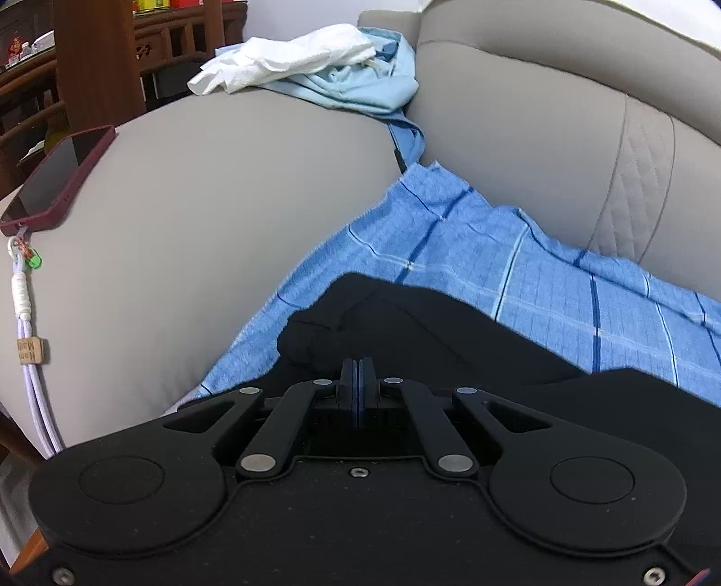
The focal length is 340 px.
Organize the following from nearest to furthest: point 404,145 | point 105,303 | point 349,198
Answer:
point 105,303, point 349,198, point 404,145

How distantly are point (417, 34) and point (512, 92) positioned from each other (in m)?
0.24

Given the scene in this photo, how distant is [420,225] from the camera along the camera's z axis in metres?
0.40

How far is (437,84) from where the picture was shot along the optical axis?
0.44 m

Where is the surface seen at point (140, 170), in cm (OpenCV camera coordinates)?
(-20.6, -10.7, 25.2)

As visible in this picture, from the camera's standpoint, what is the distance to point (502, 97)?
1.282 feet

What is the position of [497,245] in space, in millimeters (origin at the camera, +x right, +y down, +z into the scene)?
(167, -47, 389)

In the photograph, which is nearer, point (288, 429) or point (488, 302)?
point (288, 429)

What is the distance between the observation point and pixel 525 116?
38.0cm

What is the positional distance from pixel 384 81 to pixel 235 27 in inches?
34.52

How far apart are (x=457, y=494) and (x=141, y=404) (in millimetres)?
249

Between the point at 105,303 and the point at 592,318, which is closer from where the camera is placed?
the point at 105,303

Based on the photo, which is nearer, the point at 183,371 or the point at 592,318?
the point at 183,371

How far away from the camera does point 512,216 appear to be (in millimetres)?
413

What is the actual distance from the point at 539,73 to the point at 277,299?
1.497ft

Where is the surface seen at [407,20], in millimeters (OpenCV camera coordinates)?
(94, -542, 530)

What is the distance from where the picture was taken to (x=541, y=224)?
412mm

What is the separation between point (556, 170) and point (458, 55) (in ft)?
0.76

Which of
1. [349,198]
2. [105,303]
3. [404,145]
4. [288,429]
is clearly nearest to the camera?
[288,429]

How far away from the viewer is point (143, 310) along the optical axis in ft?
0.71

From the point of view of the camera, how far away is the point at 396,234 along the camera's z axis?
38.9 centimetres

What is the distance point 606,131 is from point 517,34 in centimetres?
19.2

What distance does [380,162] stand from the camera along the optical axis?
1.383ft
